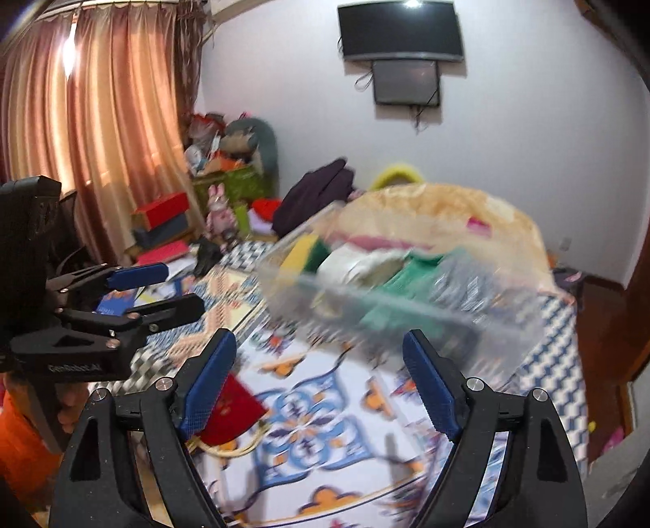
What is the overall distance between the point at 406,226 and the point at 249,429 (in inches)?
10.99

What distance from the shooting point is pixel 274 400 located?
0.191 meters

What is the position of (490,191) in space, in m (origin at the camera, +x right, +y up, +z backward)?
(1.074, 0.486, -1.237)

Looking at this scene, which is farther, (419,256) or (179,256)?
(179,256)

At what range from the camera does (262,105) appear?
1.576m

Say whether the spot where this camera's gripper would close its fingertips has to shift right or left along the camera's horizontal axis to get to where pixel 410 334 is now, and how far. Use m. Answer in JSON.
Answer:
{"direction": "right", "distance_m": 0.040}

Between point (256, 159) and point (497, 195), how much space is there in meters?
1.647

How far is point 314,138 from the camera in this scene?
1.582m

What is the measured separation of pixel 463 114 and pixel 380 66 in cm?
55.7

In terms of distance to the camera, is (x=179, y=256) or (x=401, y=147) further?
(x=401, y=147)

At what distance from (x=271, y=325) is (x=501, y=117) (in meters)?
1.620

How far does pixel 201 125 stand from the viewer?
1.634 m

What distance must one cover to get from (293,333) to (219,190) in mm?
1046

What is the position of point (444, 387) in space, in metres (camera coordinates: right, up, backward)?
(0.042, -0.039, -0.069)

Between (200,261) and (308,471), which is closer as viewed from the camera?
(308,471)

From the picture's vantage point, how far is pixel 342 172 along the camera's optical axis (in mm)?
1012

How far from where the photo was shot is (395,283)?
0.230 m

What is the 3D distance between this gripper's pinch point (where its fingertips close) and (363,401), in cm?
9.5

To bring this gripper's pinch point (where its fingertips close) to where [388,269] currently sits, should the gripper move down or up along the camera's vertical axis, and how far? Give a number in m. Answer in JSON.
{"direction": "up", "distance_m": 0.036}

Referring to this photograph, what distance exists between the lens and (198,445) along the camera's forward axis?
0.500 ft

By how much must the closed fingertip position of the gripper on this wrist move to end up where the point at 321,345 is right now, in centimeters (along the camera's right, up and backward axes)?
(0.3, -3.8, -10.9)

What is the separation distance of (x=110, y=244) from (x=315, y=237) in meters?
1.658

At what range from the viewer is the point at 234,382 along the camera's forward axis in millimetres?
191

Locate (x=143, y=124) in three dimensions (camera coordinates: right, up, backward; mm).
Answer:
(-1227, 1016, -1228)

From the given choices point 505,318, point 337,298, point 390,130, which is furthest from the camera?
point 390,130

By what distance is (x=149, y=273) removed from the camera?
18.6 cm

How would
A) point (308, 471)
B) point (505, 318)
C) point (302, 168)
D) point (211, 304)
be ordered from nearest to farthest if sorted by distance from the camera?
point (308, 471)
point (505, 318)
point (211, 304)
point (302, 168)
